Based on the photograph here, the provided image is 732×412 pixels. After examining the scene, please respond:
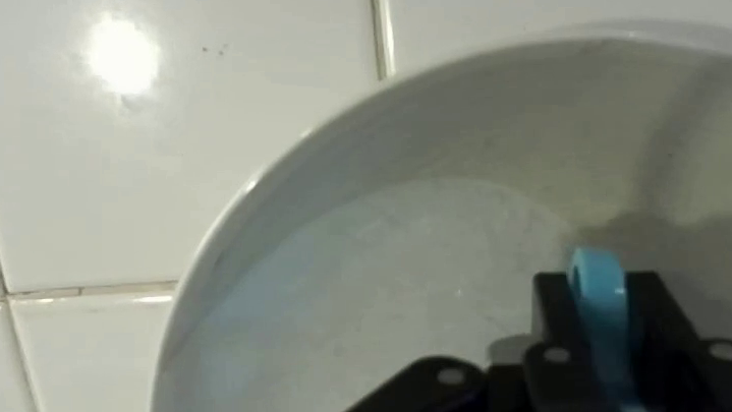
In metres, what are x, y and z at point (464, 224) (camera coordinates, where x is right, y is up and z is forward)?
(0.026, -0.005, 0.190)

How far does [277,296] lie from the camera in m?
0.193

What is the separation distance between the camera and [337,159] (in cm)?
17.3

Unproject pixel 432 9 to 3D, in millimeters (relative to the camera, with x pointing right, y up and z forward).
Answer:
(17, 49, 187)

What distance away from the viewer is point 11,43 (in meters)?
0.203

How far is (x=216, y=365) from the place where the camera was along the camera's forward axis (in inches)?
7.66

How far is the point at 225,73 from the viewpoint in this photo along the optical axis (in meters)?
0.198

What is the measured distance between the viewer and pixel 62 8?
0.199 meters

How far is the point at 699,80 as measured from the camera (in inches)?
6.26

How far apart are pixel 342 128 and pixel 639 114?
6.9cm

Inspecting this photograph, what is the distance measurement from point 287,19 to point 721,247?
0.125 m

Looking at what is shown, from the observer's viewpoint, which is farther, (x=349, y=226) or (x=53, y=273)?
(x=53, y=273)

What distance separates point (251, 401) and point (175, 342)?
0.031 metres

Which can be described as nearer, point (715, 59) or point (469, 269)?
point (715, 59)

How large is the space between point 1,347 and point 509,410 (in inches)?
6.59

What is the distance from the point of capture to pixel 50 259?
0.218 metres

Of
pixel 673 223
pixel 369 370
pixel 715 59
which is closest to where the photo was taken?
pixel 715 59

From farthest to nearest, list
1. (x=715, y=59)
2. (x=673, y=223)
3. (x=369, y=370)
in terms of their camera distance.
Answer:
(x=369, y=370) → (x=673, y=223) → (x=715, y=59)

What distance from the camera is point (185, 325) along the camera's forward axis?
0.184 meters

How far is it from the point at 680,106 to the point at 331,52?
87 millimetres

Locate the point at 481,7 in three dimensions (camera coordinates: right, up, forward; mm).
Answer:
(29, 49, 185)

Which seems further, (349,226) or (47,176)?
(47,176)

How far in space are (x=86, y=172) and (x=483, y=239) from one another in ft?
0.350
